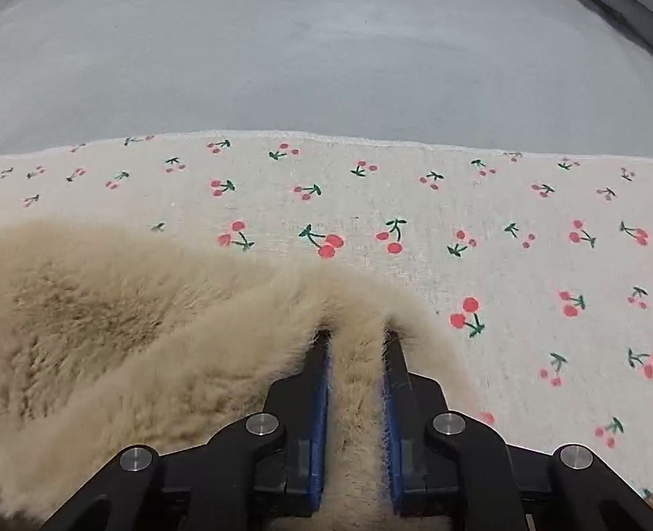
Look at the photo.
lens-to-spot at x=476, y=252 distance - 162 mm
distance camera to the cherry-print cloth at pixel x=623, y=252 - 162 mm
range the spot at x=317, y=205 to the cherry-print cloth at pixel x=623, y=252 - 148 mm
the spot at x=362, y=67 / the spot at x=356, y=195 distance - 144 mm
